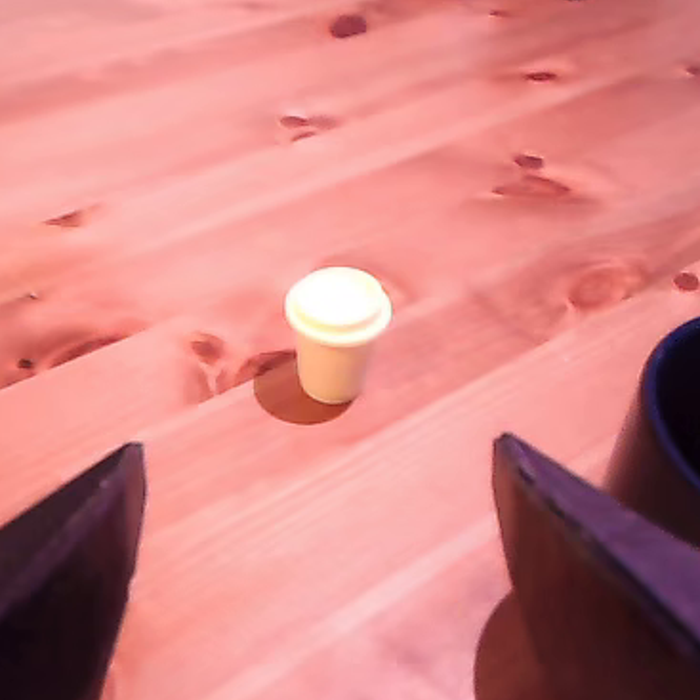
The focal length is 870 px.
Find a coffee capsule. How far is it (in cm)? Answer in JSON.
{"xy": [338, 332], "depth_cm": 29.2}
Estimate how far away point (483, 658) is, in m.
0.244
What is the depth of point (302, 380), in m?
0.321
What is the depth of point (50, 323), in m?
0.347
